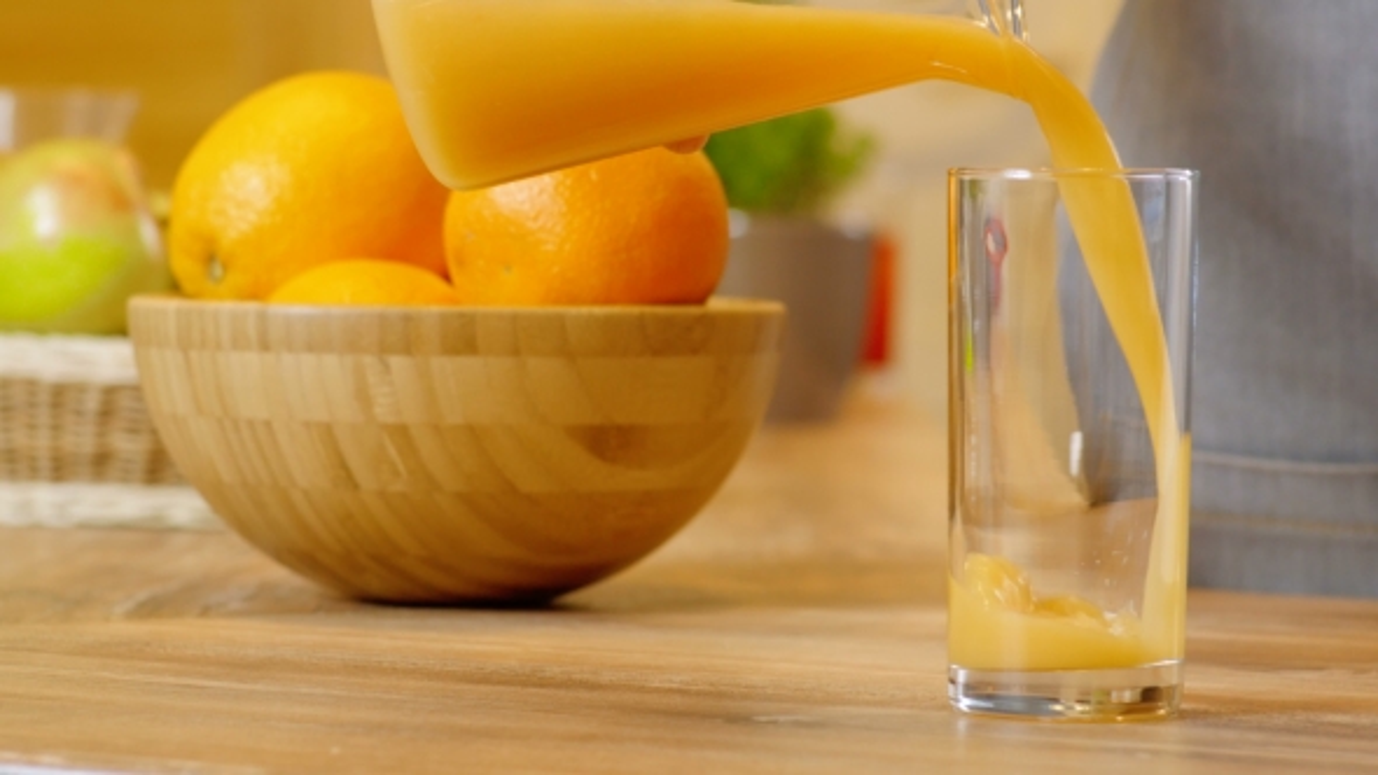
Straight-line distance, the wooden bowl seen at x=456, y=433 to the orange seen at x=592, y=234? Report lengths in millimetres.
73
Straight-line distance, the glass rim seen at x=1075, y=173 to the tall drinking glass seen at x=1070, y=442? Report lengths in millimetres.
69
Straight-line distance, the bowl rim seen at x=456, y=311 to the surface at x=1241, y=40? Report lengths in millimetres.
295
Straight-line distance, the surface at x=713, y=22 to the surface at x=1073, y=638? Report lengths in millimetres.
190
Estimate how far from the lens the surface at x=713, y=22 is. Report lengths in millimetres.
706
The orange seen at x=592, y=234 or the glass rim seen at x=1075, y=173, which one's closer?
glass rim
